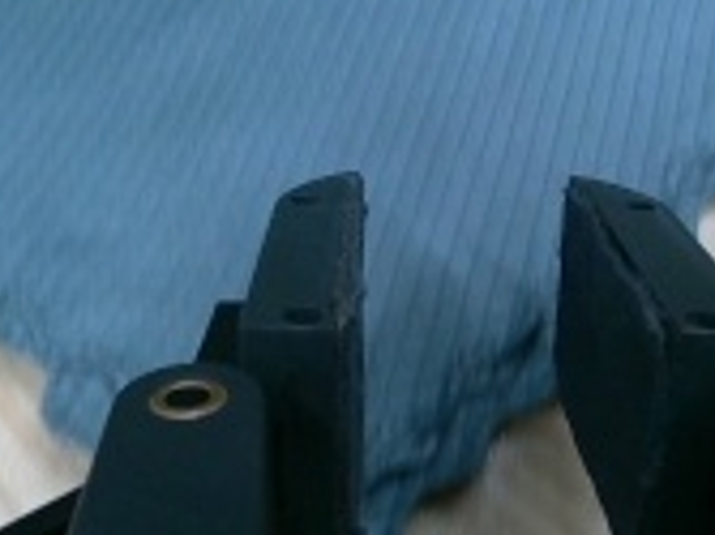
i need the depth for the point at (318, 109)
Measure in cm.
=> 13.1 centimeters
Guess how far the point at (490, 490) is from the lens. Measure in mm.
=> 107 millimeters
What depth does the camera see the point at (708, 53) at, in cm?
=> 13.3 centimeters
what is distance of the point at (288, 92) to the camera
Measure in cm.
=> 13.3 centimeters
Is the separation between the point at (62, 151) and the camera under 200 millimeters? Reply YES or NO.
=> YES
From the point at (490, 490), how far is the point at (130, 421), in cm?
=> 5.2 centimeters
